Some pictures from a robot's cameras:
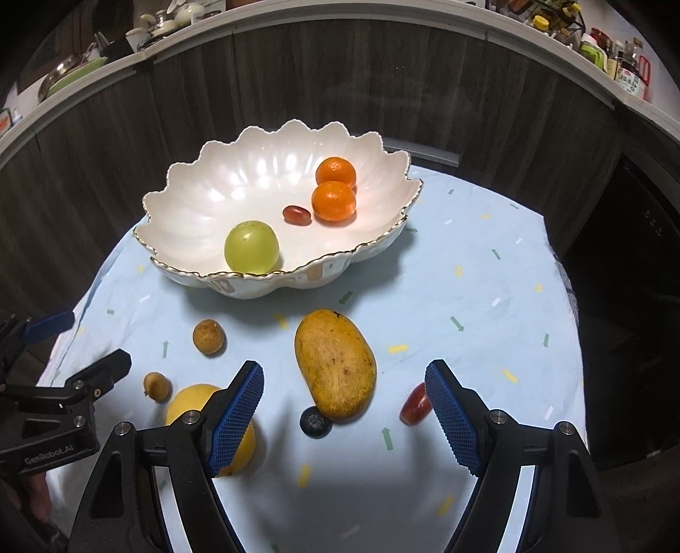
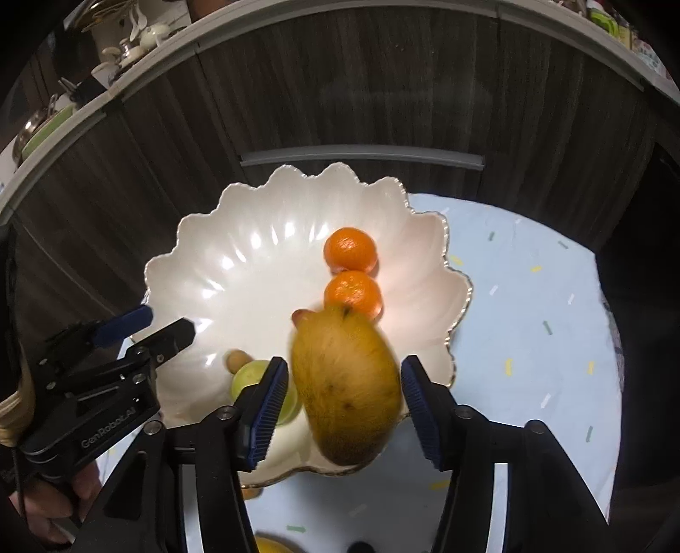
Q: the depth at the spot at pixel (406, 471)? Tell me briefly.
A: The spot at pixel (406, 471) sits 0.154 metres from the camera.
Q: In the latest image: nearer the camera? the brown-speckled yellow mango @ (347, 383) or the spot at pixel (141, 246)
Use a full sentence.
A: For the brown-speckled yellow mango @ (347, 383) versus the spot at pixel (141, 246), closer to the camera is the brown-speckled yellow mango @ (347, 383).
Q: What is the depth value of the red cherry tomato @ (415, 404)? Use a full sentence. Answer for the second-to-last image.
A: In camera coordinates, the red cherry tomato @ (415, 404) has a depth of 0.155 metres.
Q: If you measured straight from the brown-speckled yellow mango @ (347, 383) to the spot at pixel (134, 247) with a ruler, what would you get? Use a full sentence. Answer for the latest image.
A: The direct distance between the brown-speckled yellow mango @ (347, 383) and the spot at pixel (134, 247) works out to 0.893 metres.
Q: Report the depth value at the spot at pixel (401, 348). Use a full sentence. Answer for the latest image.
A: The spot at pixel (401, 348) appears at a camera distance of 0.190 metres.
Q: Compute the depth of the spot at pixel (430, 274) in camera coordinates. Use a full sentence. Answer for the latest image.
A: From the lens, the spot at pixel (430, 274) is about 0.190 metres away.
